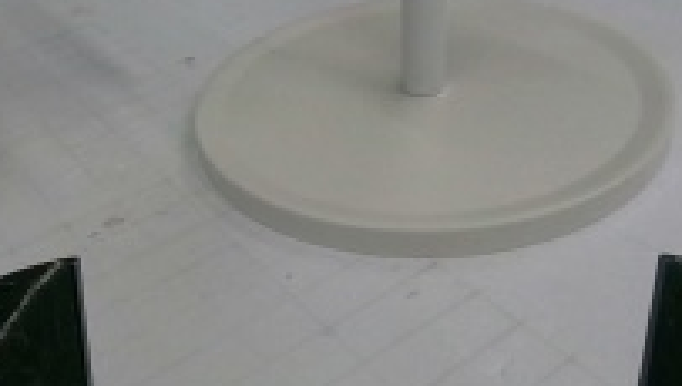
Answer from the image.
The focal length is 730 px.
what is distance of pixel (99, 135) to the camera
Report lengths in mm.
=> 350
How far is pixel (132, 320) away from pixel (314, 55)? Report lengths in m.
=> 0.181
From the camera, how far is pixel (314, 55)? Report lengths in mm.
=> 375
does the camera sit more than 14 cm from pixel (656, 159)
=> yes
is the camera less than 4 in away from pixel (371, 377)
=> no
